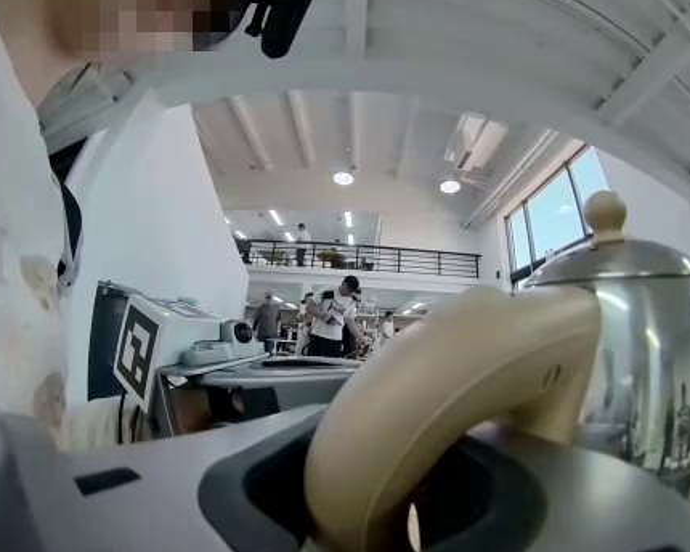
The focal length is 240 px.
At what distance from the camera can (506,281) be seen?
551.2 cm

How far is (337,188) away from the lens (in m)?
6.697

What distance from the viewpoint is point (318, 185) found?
671.9cm

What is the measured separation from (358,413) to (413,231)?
23.770 ft

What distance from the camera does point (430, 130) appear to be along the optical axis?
16.106ft

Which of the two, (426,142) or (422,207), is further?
(422,207)

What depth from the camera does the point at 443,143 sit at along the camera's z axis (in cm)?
515.5

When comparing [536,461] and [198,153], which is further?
[198,153]

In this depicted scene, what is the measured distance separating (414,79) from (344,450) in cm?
184.1

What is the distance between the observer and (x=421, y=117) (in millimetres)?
4637

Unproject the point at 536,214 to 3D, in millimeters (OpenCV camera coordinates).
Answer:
(4553, -1561, 4722)

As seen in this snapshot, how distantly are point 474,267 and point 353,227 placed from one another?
3.796 m

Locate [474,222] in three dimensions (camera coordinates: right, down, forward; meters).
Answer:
(3.798, -1.644, 6.524)

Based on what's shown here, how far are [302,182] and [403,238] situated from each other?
3337 mm

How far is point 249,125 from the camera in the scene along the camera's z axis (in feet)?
17.474

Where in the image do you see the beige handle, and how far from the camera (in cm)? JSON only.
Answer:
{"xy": [416, 408], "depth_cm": 5.7}

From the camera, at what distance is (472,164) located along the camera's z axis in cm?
535.9

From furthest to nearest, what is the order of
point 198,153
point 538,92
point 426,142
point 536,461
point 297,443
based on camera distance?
point 426,142
point 198,153
point 538,92
point 297,443
point 536,461
